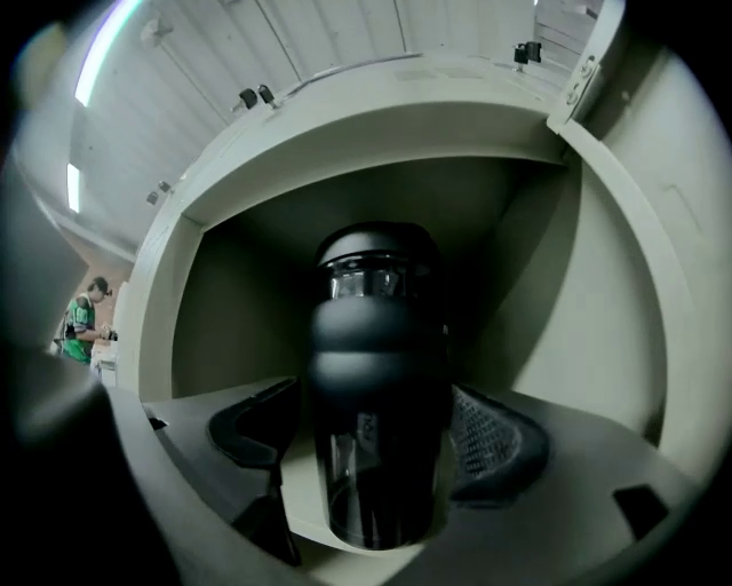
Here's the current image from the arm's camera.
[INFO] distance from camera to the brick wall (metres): brick wall not found
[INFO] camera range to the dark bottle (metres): 0.084
